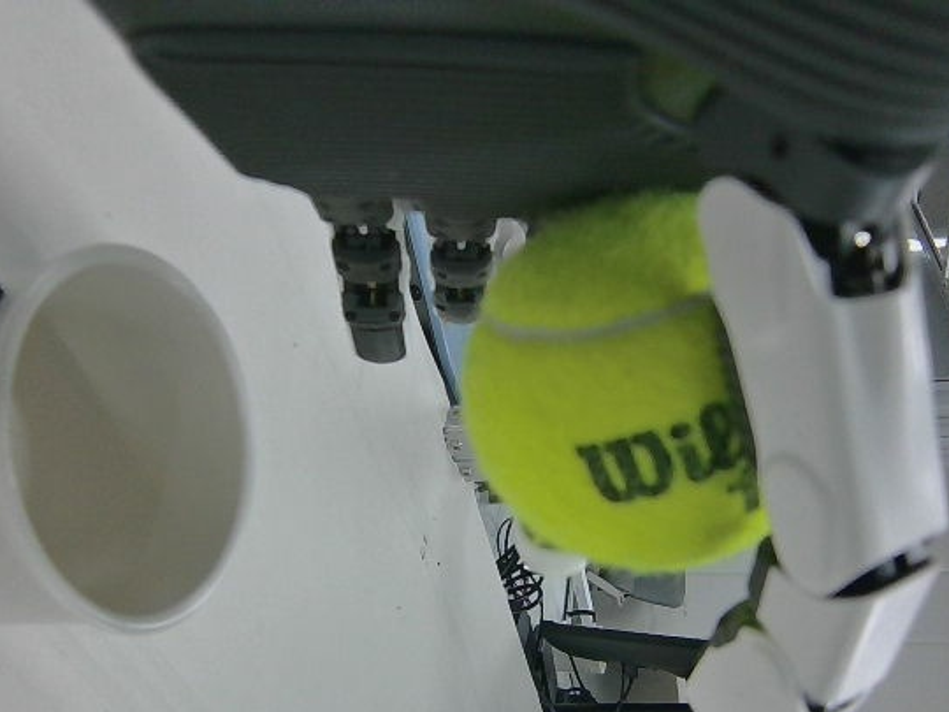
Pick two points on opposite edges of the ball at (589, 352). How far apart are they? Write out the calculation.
Real size ≈ 5.3 cm
Endpoints: (557, 214), (641, 570)
Size in the image = √((641 − 557)² + (570 − 214)²) = 366 px
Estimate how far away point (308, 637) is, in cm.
46.5
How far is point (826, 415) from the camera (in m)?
0.084
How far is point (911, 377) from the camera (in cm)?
8.3
